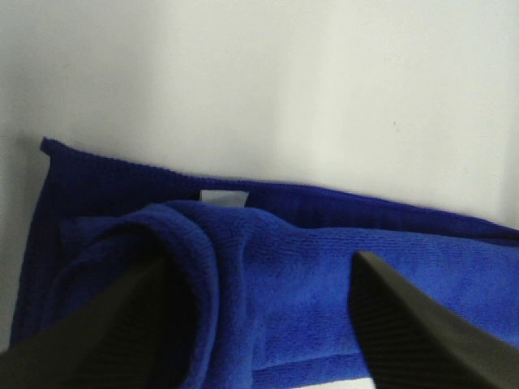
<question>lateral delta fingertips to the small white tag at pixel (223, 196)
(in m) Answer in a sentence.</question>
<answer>Compared with the fingertips, the small white tag at pixel (223, 196) sits off to the side by 0.014 m to the left.</answer>
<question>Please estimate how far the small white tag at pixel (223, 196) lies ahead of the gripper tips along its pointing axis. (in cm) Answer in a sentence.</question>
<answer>The forward offset of the small white tag at pixel (223, 196) from the gripper's fingertips along the approach axis is 6.0 cm.</answer>
